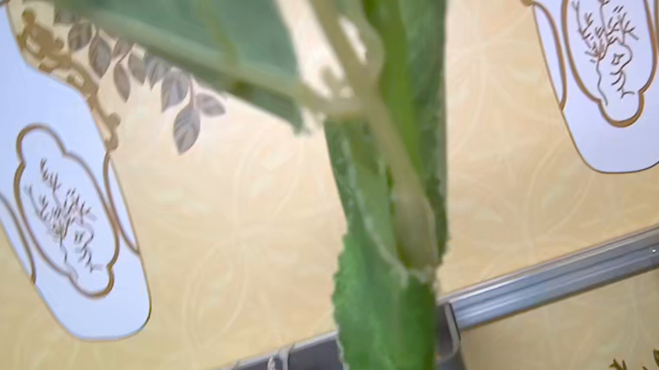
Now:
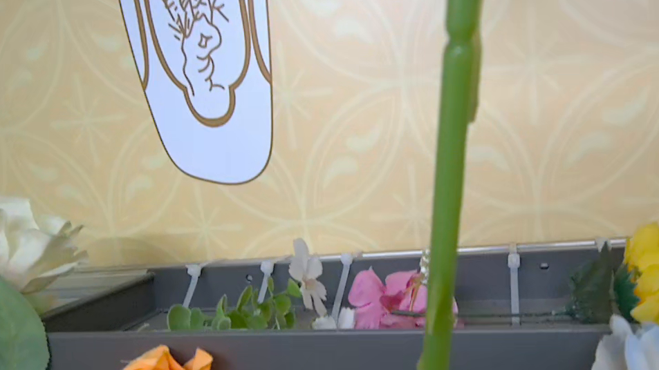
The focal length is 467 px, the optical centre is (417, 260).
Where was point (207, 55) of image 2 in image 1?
[83, 247]
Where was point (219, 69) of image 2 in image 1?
[95, 254]
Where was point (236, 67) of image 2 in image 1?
[109, 251]
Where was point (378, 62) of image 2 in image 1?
[220, 224]
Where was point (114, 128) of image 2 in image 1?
[12, 318]
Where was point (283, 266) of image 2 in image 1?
out of view
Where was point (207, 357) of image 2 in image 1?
out of view
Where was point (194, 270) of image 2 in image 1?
out of view
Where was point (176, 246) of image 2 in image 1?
out of view
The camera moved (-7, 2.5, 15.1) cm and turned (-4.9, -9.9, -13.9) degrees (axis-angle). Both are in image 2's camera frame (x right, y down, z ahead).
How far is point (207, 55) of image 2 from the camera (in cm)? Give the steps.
Match in image 1: (83, 247)
Lens distortion: small, but non-square pixels can throw off triangulation
Estimated depth ~ 36.4 cm
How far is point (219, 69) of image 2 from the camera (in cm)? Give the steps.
Match in image 1: (95, 254)
Lens distortion: small, but non-square pixels can throw off triangulation
Estimated depth ~ 36.5 cm
